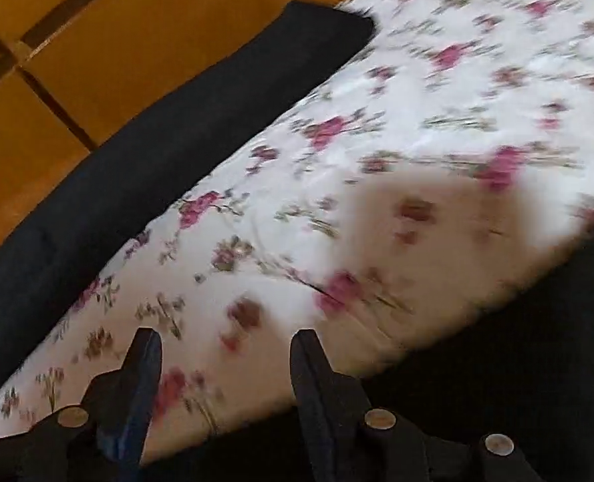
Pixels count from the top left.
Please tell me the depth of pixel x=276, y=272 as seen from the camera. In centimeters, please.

It's 18.0 cm away.

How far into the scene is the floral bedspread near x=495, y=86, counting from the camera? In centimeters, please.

Looks like 19.3 cm.

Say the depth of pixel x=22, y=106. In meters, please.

0.320 m.

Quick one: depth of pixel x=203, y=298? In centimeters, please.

18.8 cm.

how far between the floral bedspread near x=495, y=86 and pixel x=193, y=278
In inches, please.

About 7.5 in, straight-line.

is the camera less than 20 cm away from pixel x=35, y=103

No.

